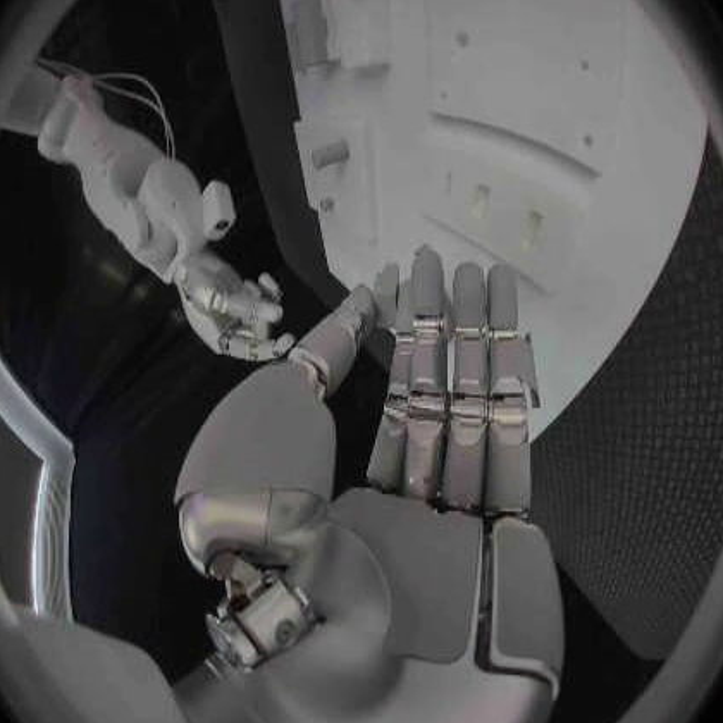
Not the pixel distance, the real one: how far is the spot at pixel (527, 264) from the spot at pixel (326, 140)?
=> Somewhere around 22.3 cm.
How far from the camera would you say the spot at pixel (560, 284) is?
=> Roughly 11.0 cm from the viewpoint.
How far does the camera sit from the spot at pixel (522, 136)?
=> Maybe 9.0 cm.
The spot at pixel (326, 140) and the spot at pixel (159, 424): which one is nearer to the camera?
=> Closer: the spot at pixel (326, 140)
